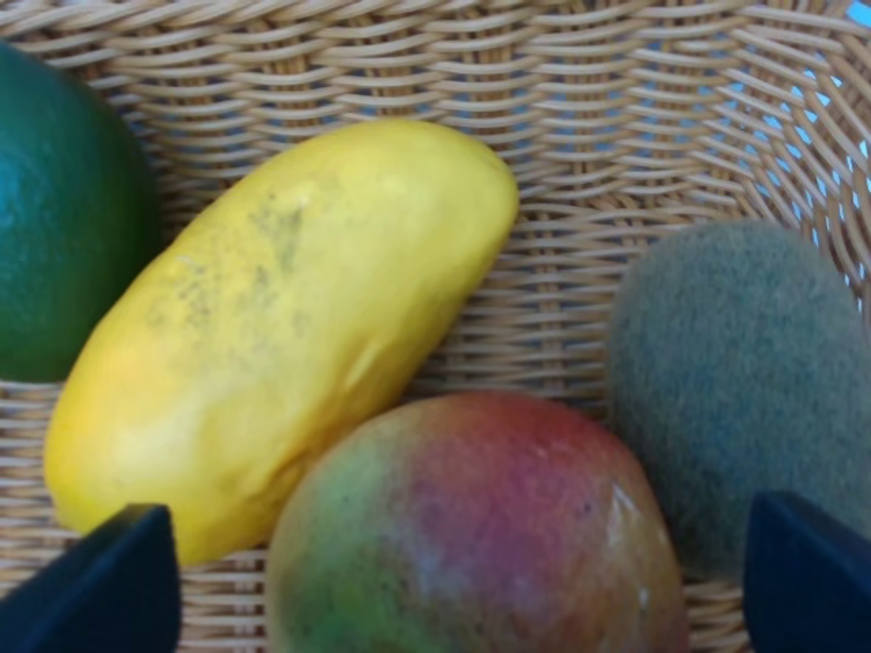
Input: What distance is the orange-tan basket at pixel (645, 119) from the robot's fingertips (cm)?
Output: 12.7 cm.
